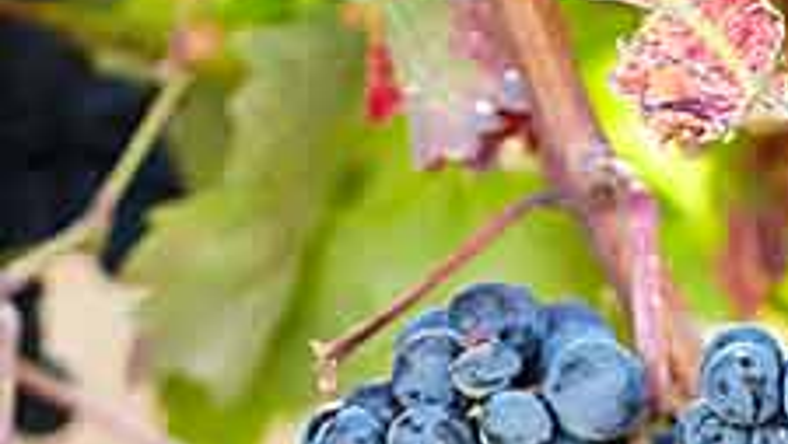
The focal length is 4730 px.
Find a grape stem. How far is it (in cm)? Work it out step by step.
Location: (418, 291)
Edges: (316, 375), (548, 194)
Span in the image = √((548 − 316)² + (375 − 194)²) = 294 px
Real span ≈ 4.4 cm
Distance from the camera = focal length × real span ÷ span in the image = 4730 × 4.4 ÷ 294 = 70.8 cm
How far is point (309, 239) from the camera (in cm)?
94.7
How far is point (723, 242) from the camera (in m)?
0.952
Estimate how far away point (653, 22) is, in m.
0.662
